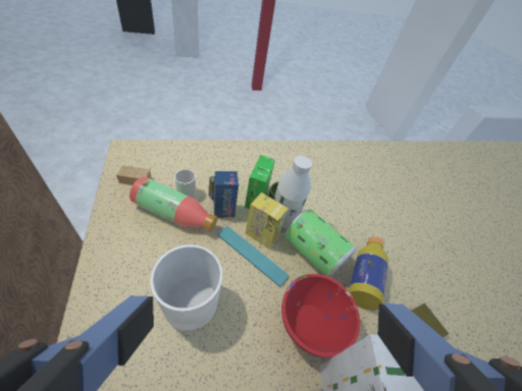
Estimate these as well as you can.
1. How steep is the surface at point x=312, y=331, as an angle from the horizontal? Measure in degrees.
0
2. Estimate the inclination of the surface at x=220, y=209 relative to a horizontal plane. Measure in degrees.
90
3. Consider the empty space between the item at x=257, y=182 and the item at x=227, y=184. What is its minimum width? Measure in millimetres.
22
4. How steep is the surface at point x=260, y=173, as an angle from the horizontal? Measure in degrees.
1
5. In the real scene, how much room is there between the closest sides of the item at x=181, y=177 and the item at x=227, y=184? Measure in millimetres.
42
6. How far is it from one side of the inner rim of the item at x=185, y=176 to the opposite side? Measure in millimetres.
37
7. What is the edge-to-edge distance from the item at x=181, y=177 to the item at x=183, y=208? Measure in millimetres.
7
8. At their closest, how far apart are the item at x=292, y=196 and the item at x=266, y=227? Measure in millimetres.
13
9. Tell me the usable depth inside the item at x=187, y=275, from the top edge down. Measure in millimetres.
95
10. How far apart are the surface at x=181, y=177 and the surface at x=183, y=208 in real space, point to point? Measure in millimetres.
97
